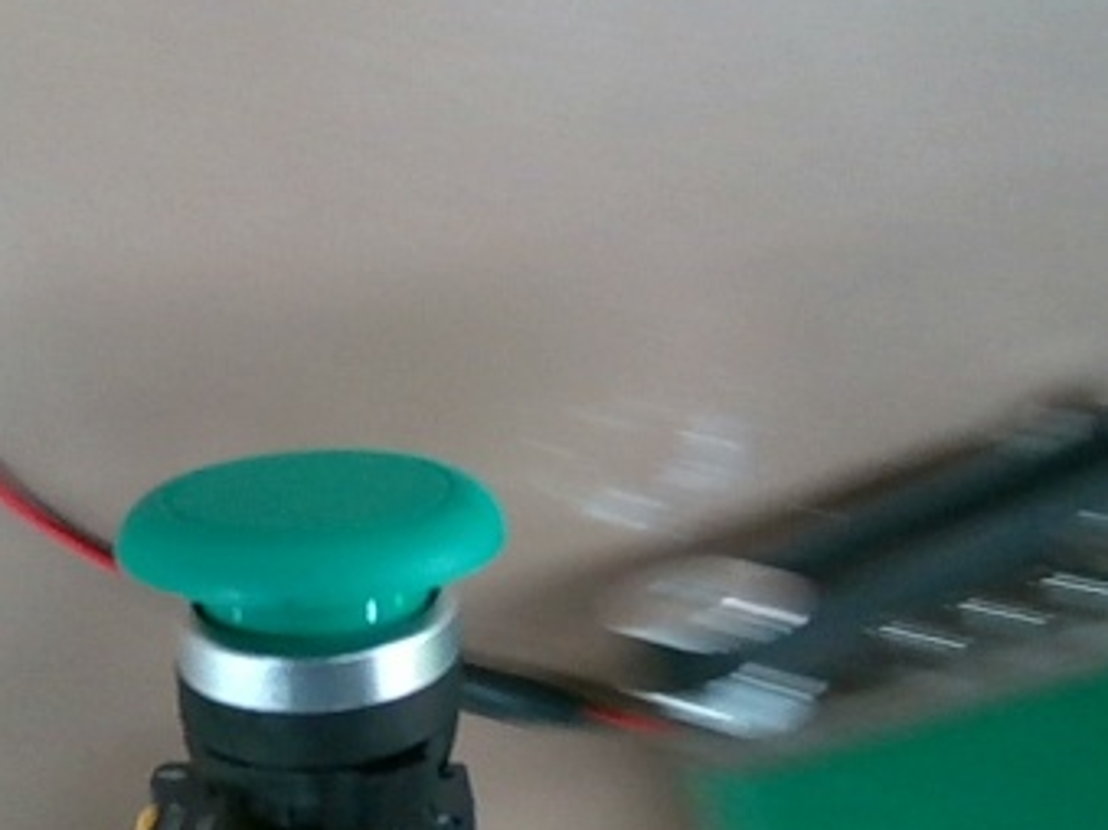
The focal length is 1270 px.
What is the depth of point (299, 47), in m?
0.251
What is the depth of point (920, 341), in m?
0.264
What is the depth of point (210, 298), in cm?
26.3
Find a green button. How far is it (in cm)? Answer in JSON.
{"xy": [315, 550], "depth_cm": 12.6}
